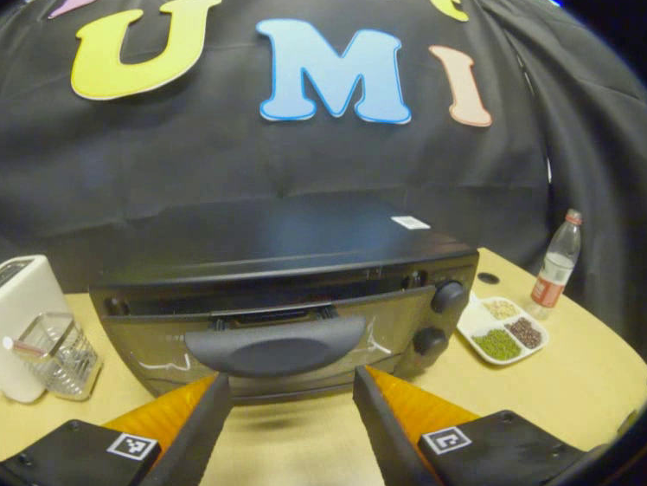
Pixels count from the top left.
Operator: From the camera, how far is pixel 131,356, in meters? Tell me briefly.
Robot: Somewhere near 0.189 m.
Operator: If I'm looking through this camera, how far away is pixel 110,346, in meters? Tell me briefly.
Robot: Maybe 0.323 m.
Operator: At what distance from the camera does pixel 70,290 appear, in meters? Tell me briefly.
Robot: 0.436 m.
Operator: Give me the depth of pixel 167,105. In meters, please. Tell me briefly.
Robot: Around 0.411 m.
